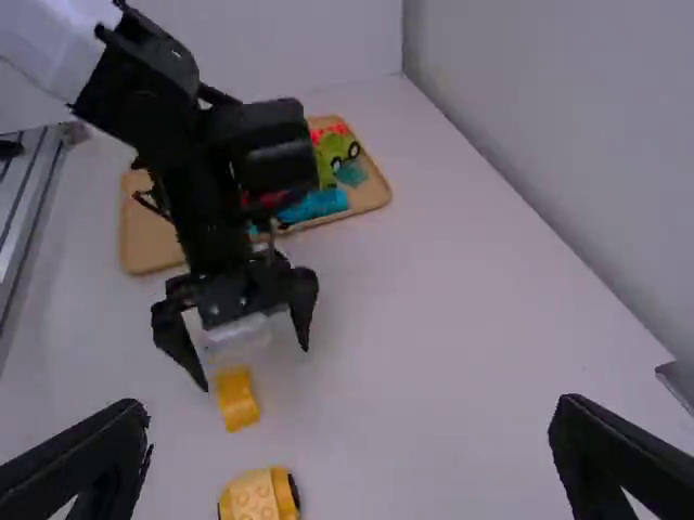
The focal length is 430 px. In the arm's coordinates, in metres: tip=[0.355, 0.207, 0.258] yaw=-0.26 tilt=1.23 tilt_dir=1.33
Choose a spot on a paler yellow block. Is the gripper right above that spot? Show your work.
Paler yellow block: pixel (264, 493)
Spot straight below the gripper: below the picture
Offset right in the picture ≈ -0.082 m
Offset up in the picture ≈ 0.059 m
Picture right, in the arm's axes = (cos(yaw), sin(yaw)) = (cos(-0.26), sin(-0.26)) = (0.966, -0.257)
Picture up, in the arm's axes = (-sin(yaw), cos(yaw)) = (0.257, 0.966)
Move = offset right × picture right + offset up × picture up = -0.082 × (0.966, -0.257) + 0.059 × (0.257, 0.966) = (-0.064, 0.078) m
Goal = tip + move = (0.355, 0.207) + (-0.064, 0.078) = (0.291, 0.285) m
Distance to move = √((-0.064)² + 0.078²) = 0.101 m
Lined up (within 0.02 m)? 0.101 ≥ 0.02, so no
